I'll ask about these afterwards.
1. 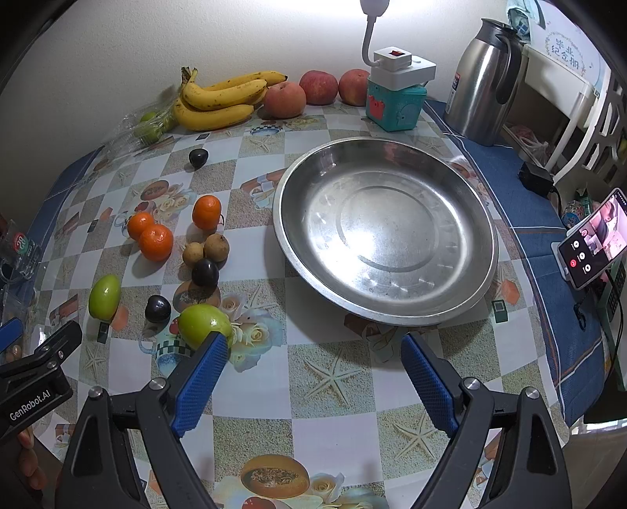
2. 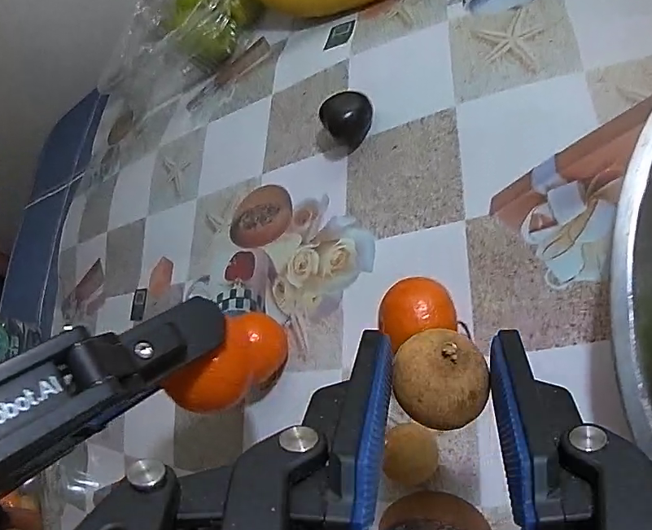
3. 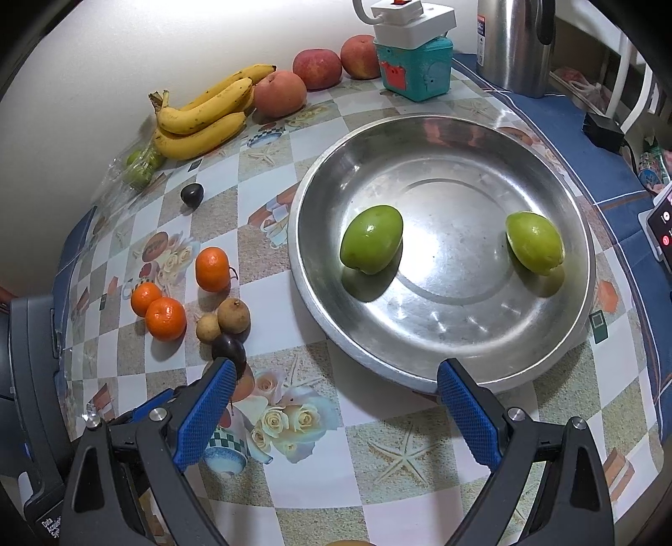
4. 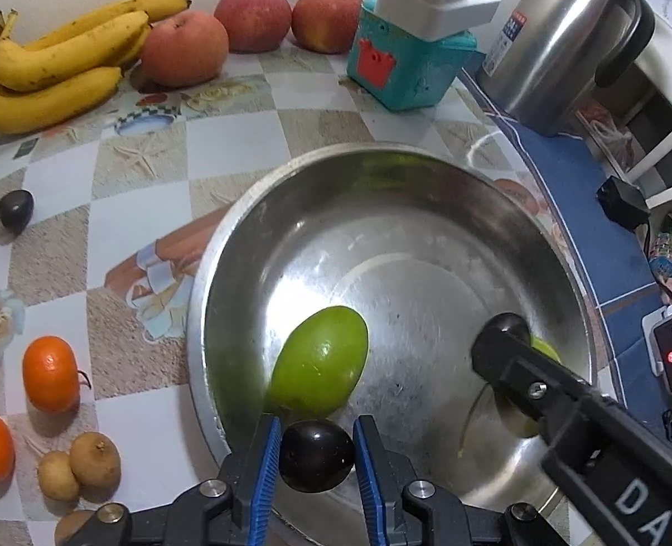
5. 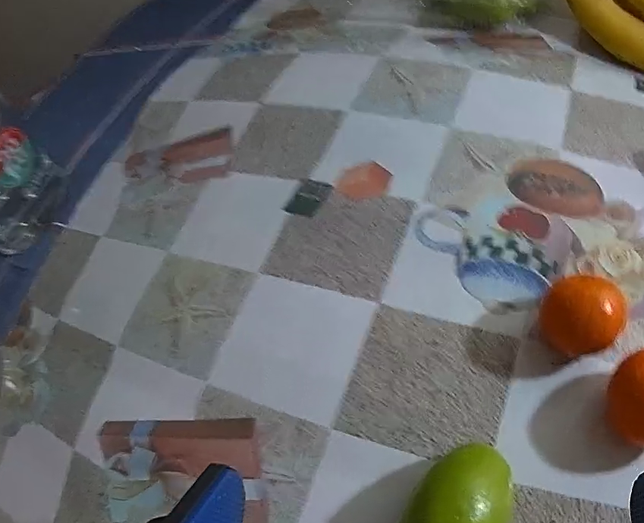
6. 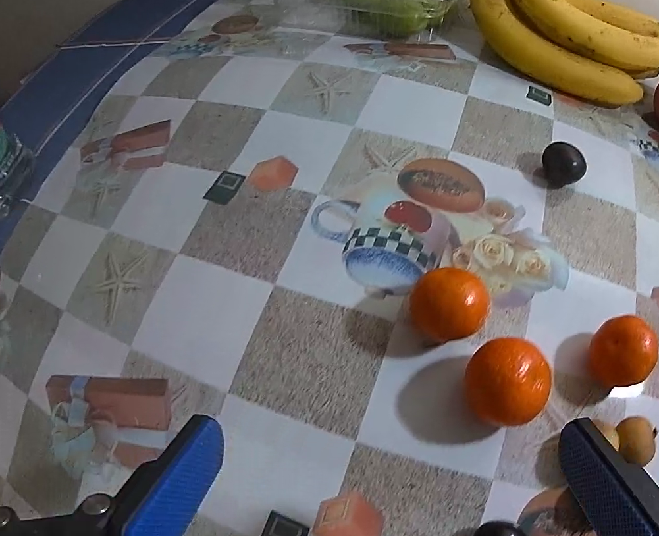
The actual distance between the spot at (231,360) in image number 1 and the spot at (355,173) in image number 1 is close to 0.250 metres.
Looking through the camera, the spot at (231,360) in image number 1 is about 0.186 metres away.
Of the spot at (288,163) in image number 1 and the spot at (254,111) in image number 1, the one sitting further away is the spot at (254,111) in image number 1.
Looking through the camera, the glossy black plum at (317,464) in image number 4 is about 0.099 metres away.
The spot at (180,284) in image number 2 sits 0.341 metres from the camera.
